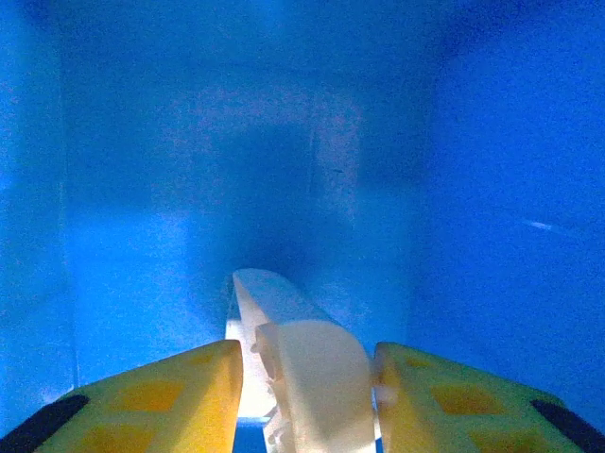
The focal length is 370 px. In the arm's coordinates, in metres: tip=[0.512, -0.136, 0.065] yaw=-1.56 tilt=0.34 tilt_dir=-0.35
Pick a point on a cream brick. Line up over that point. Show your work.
Cream brick: at (302, 377)
Where the gripper would land: (307, 360)
Offset right in the image ~ -0.003 m
Offset up in the image ~ 0.004 m
Image right, in the arm's axes = (cos(yaw), sin(yaw)) = (cos(-1.56), sin(-1.56)) = (0.011, -1.000)
Image up, in the arm's axes = (-sin(yaw), cos(yaw)) = (1.000, 0.011)
Move = offset right * image right + offset up * image up = -0.003 * (0.011, -1.000) + 0.004 * (1.000, 0.011) = (0.004, 0.003) m
Target = tip + move = (0.512, -0.136) + (0.004, 0.003) = (0.516, -0.133) m
Distance to move = sqrt(0.004**2 + 0.003**2) = 0.005 m
Lined up before moving (within 0.02 m)? 0.005 < 0.02, so yes
